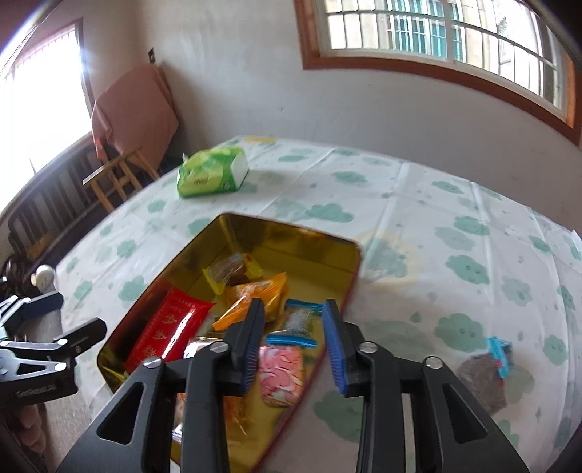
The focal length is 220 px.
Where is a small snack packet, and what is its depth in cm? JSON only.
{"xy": [239, 268], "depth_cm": 23.4}
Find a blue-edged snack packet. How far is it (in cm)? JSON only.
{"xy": [295, 332], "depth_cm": 17.1}
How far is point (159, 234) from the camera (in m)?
0.339
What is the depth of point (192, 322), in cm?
18.2
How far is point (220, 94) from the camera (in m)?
1.357
